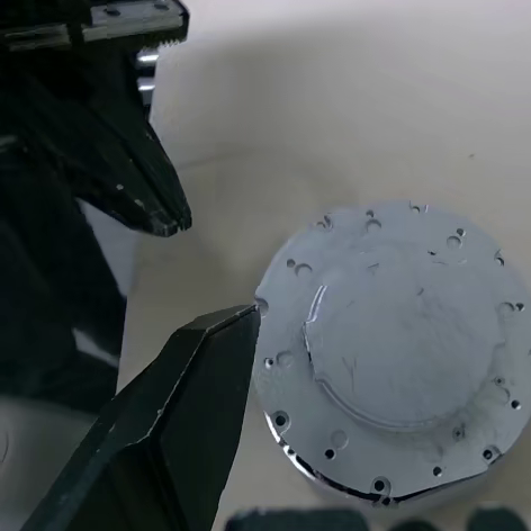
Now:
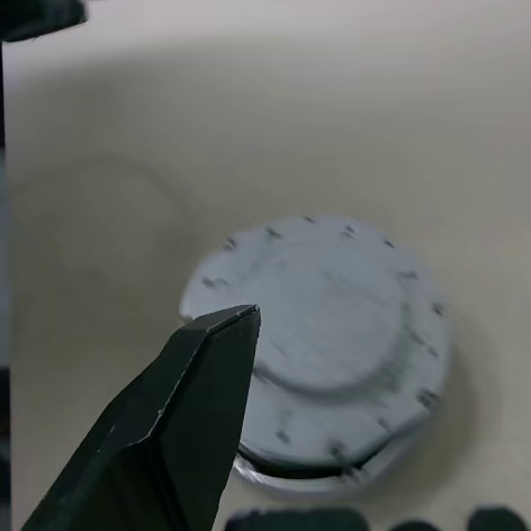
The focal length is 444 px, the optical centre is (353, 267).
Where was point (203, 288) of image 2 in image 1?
[285, 272]
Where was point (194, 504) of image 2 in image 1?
on the gripper
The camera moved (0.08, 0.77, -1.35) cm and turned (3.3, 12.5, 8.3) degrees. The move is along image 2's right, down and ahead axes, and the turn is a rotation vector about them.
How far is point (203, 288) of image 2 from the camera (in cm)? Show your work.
Same point in image 1: (285, 272)
Lens distortion: small
With the camera's turn undone = (285, 272) rotated by (-3.3, -12.5, -8.3) degrees = (184, 316)
Disparity in y = 316 - 288 = 28 px
Pixels from centre = 316 - 267 = 49 px
Depth = (focal length * move down - pixels from centre * move ahead) / disparity = (444 * 0.77 - 49 * (-1.35)) / 28 = (341.88 - (-66.15)) / 28 = 408.03 / 28 = 14.6 cm
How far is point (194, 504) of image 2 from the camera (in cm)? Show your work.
Same point in image 1: it moves with the camera, so can't triangulate
Depth by eye: about 6.6 cm
